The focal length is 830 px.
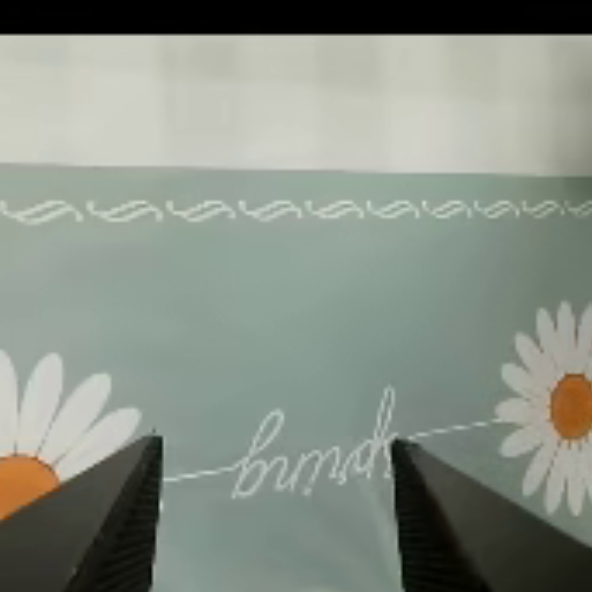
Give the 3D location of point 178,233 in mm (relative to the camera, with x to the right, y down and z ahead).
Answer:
(-51, -27, 359)

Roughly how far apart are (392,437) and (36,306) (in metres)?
0.184

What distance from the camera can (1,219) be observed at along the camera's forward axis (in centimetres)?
32.2

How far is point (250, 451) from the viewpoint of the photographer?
0.370 meters

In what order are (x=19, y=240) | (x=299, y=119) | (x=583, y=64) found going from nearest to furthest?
(x=19, y=240), (x=299, y=119), (x=583, y=64)

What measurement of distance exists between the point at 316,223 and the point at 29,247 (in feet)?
0.440

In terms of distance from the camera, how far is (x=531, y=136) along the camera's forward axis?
1.544ft

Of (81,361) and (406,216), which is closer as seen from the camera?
(81,361)

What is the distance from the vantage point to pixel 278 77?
1.277 feet

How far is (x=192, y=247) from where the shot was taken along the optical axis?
362 millimetres

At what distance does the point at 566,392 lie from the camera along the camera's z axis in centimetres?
47.4

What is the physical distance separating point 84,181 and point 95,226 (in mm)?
19

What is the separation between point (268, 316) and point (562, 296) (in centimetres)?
19.2

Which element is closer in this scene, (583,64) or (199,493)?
(199,493)

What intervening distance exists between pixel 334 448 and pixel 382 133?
15.7 centimetres

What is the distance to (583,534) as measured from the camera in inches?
18.81

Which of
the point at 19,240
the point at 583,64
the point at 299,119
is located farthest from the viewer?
the point at 583,64

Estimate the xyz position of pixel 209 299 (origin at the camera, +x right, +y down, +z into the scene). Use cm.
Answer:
(-3.8, 0.2, 36.5)

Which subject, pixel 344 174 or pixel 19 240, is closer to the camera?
pixel 19 240

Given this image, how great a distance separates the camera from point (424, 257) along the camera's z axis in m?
0.427

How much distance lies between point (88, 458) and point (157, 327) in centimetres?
6.1

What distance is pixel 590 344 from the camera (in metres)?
0.486

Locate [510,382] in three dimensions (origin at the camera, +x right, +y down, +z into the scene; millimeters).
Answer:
(117, 47, 453)
